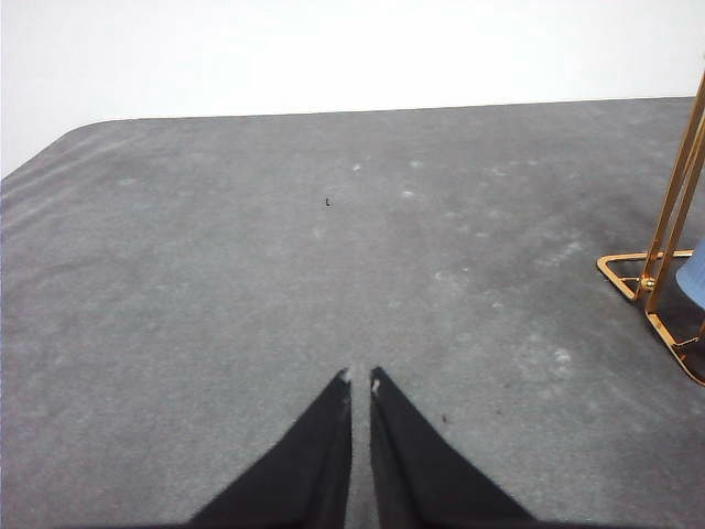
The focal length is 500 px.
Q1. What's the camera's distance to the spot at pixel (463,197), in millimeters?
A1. about 465 mm

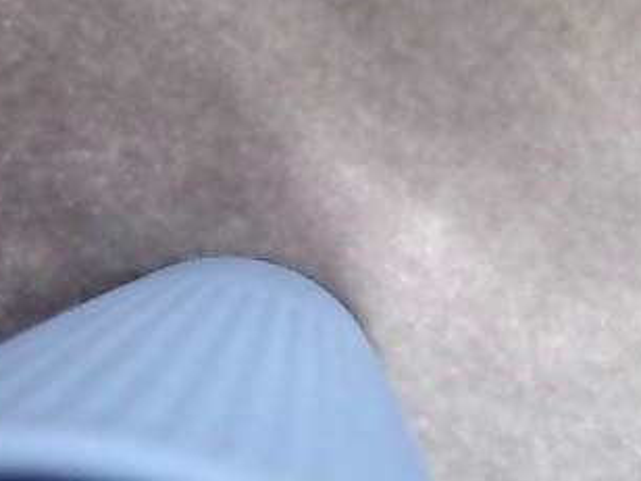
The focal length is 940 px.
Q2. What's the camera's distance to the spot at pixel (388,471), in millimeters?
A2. about 136 mm

